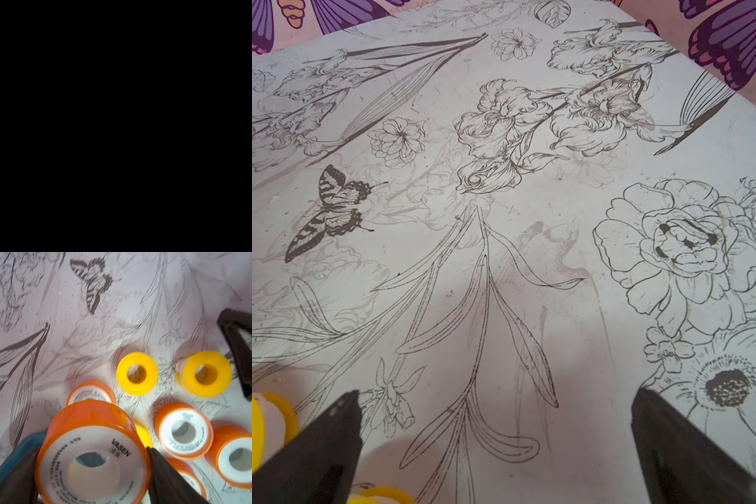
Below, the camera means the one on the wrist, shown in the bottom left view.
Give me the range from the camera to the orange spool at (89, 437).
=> Maybe 7.8 cm.
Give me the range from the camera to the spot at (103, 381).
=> Maybe 23.4 cm.
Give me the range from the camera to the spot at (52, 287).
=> Maybe 21.4 cm.
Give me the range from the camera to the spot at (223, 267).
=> Maybe 22.8 cm.
